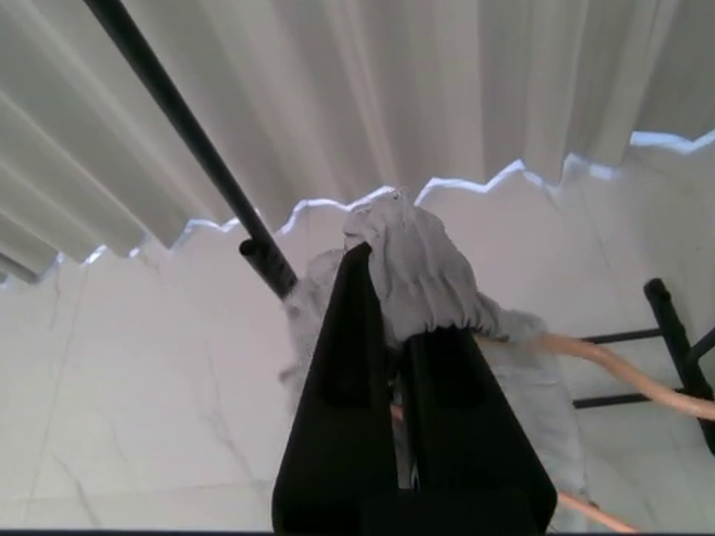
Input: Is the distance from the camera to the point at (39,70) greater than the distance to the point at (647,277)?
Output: no
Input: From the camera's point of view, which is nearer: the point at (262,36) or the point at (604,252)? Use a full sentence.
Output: Comparing the point at (262,36) with the point at (604,252), the nearer to the camera is the point at (262,36).
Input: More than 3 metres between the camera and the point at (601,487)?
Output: no
